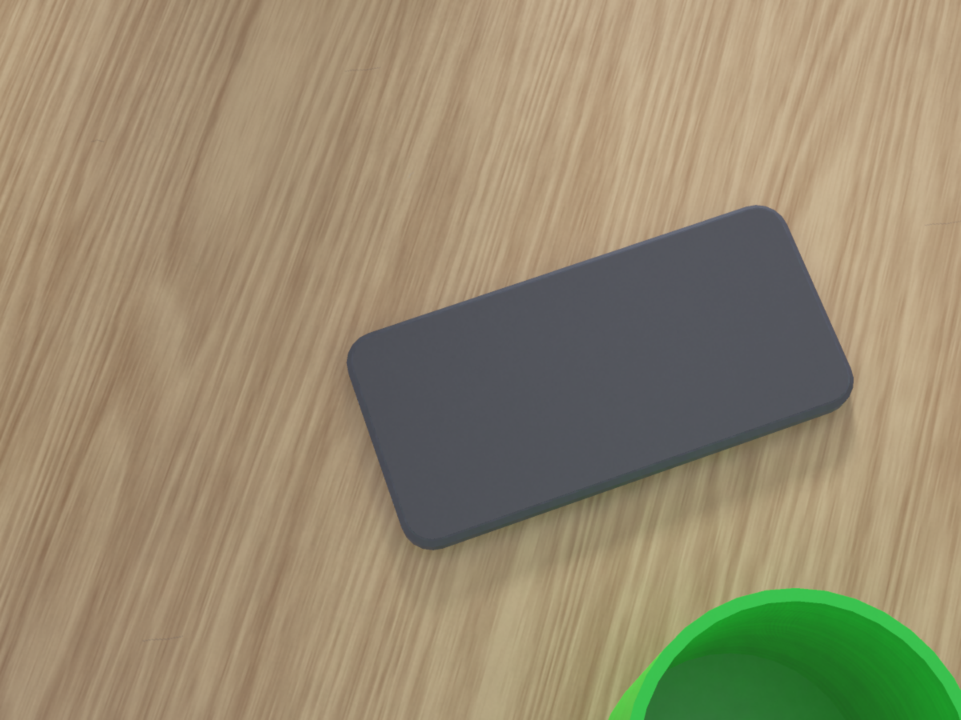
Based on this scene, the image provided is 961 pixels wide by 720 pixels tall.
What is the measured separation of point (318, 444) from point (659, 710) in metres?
0.127

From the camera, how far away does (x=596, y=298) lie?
481 millimetres

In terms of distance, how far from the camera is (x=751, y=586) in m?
0.464

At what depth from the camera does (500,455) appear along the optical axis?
0.467 m

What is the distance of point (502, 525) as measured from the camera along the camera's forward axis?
0.464 meters

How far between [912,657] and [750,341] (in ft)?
0.459

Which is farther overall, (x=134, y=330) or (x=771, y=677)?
(x=134, y=330)

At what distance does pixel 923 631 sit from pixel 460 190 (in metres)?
0.194

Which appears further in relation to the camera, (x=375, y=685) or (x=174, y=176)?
(x=174, y=176)

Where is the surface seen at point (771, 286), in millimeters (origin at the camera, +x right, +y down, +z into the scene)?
(89, -22, 482)

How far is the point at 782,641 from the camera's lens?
418mm

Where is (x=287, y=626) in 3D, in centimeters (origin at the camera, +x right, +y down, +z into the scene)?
(-5.6, 7.8, 46.1)

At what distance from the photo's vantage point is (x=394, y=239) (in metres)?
0.496

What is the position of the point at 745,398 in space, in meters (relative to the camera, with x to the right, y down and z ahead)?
(0.079, 0.011, 0.472)

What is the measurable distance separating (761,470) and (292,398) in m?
0.143

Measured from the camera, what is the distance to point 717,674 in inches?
17.80

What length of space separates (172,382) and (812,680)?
20.9cm

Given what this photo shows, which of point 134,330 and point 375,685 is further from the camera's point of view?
point 134,330

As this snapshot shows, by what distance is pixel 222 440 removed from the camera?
47.7cm

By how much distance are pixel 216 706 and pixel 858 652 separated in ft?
0.600

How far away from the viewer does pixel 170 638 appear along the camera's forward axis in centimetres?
46.0
